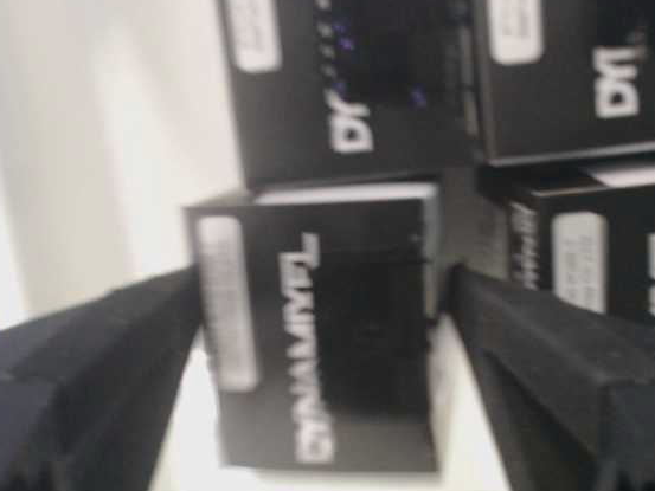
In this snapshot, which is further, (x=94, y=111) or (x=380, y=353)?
(x=94, y=111)

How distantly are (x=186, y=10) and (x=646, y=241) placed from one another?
0.128 m

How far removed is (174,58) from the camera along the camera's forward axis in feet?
0.664

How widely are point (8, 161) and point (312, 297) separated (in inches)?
3.65

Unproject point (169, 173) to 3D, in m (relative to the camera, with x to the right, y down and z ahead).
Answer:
(-0.043, -0.019, 0.208)

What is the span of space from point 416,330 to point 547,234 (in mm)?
40

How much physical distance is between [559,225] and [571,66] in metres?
0.030

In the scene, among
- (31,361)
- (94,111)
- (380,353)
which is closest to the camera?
(31,361)

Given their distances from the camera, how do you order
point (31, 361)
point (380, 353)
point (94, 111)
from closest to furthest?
point (31, 361)
point (380, 353)
point (94, 111)

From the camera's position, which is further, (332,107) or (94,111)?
(94,111)

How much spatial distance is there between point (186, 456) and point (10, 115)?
0.108m

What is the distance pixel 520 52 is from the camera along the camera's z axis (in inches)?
5.74

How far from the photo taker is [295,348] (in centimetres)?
15.1

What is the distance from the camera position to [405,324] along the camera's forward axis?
0.417 ft

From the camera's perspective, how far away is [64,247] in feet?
0.689

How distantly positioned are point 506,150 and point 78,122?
0.383 ft

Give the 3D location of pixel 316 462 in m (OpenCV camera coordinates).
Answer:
(-0.002, 0.040, 0.141)

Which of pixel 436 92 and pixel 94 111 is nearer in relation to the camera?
pixel 436 92

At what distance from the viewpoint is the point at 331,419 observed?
0.432ft

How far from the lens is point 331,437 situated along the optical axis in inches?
5.22

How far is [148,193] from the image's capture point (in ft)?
0.690

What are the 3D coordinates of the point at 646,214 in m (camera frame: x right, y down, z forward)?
(0.055, -0.005, 0.134)

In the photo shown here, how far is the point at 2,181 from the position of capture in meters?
0.191
